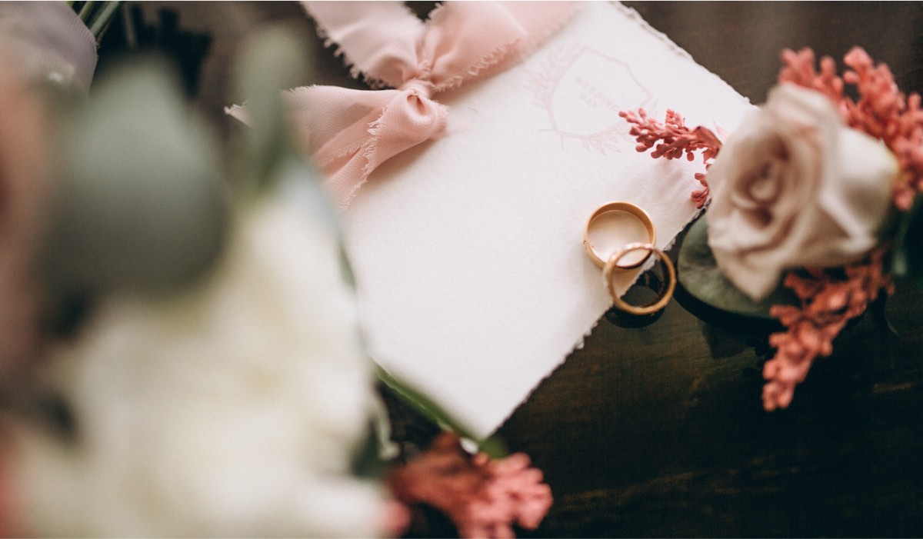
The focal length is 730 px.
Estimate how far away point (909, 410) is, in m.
0.302
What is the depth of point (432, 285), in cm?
33.1
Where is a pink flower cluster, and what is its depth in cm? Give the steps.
Pixel: (818, 321)
Opposite edges: (762, 400), (877, 249)
Apparent span = sqrt((877 - 762)^2 + (400 - 249)^2) = 190 px
True span ≈ 6.2 cm
Distance from the camera = focal length * true span / apparent span = 730 * 6.2 / 190 = 23.8 cm
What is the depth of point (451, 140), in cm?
36.0
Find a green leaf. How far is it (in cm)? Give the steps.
Pixel: (438, 414)
Opposite edges: (374, 368), (504, 456)
Apparent span = sqrt((504 - 374)^2 + (456 - 368)^2) = 157 px
True span ≈ 4.2 cm
Distance from the camera = focal length * true span / apparent span = 730 * 4.2 / 157 = 19.5 cm
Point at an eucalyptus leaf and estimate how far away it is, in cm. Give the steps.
Pixel: (134, 189)
Opposite edges: (121, 287), (153, 60)
Apparent span = sqrt((153 - 121)^2 + (287 - 60)^2) = 229 px
True span ≈ 4.4 cm
Distance from the camera = focal length * true span / apparent span = 730 * 4.4 / 229 = 14.0 cm
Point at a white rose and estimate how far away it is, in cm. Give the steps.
Pixel: (794, 191)
Opposite edges: (728, 277), (846, 127)
Apparent span = sqrt((846 - 728)^2 + (277 - 127)^2) = 191 px
True span ≈ 5.7 cm
Distance from the camera = focal length * true span / apparent span = 730 * 5.7 / 191 = 21.8 cm
